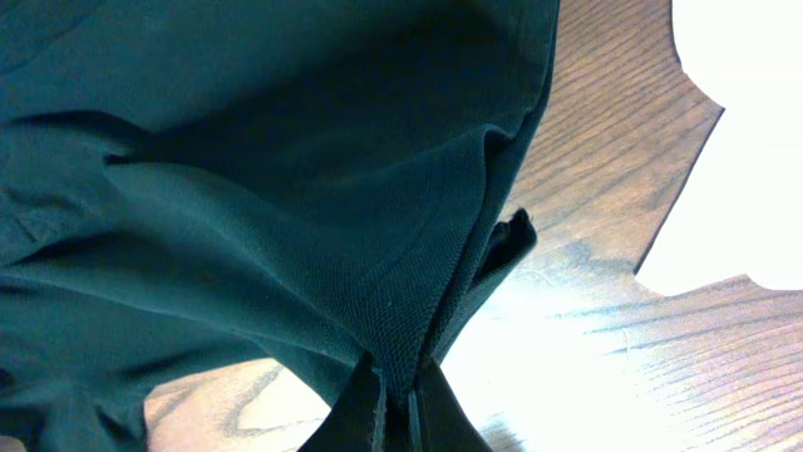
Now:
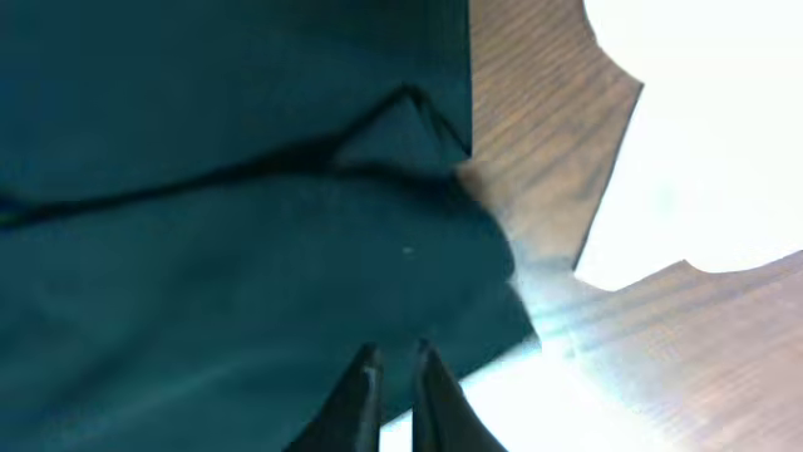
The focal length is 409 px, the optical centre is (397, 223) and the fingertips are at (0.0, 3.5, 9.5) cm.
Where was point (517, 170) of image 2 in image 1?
[592, 177]
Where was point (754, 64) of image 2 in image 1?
out of view
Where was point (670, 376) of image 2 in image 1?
[720, 384]
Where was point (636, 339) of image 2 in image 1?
[689, 344]
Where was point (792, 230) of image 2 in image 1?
out of view
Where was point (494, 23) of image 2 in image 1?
[587, 45]
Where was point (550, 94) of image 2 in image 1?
[632, 112]
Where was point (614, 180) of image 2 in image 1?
[684, 194]
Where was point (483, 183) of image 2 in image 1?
[558, 186]
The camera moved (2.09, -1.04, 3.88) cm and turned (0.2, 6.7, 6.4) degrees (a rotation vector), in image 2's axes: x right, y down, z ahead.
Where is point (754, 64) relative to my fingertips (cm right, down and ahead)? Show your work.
Match in image 1: out of view, so can't triangulate
Estimated depth ≈ 20.6 cm
Right of the camera ≈ 18.2 cm
Down from the camera ≈ -8.1 cm
Offset = (right, down, depth) - fingertips = (18.2, -8.1, 20.6) - (0.0, 3.5, 9.5) = (18.2, -11.6, 11.1) cm
Between the fingers? no
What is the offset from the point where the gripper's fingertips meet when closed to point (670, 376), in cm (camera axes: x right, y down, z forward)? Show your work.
Match in image 1: (720, 384)
Lens distortion: small
Corrected for the turn = (720, 384) rotated by (-0.2, -6.7, -6.4) degrees = (663, 341)
Disparity in y = 341 - 376 = -35 px
Pixels from centre = 341 - 223 = 118 px
Depth = (focal length × move down - pixels from centre × move ahead) / disparity = (409 × (-1.04) - 118 × 3.88) / (-35) = (-425.36 - 457.84) / (-35) = -883.2 / (-35) = 25.2 cm
Right of the camera ≈ 17.1 cm
Down from the camera ≈ 9.5 cm
Offset = (right, down, depth) - fingertips = (17.1, 9.5, 25.2) - (0.0, 3.5, 9.5) = (17.1, 6.0, 15.7) cm
Between the fingers? no
